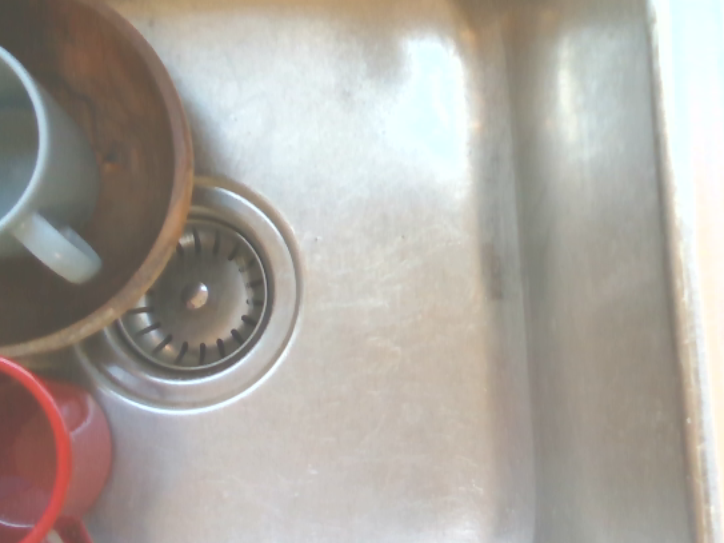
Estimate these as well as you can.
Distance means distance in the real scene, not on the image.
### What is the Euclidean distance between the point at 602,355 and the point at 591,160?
Approximately 2.8 inches.

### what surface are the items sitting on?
stainless steel sink basin

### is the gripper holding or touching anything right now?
No gripper is visible in the frame, and nothing appears to be held.

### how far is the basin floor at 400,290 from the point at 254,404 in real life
The distance is about 3.6 inches.

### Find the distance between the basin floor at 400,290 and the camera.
Roughly 15.8 inches from the viewpoint.

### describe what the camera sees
A metal sink seen from above with a drain strainer, a brown wooden-looking bowl holding a pale grey mug partly over the drain, and a red mug at the lower left.

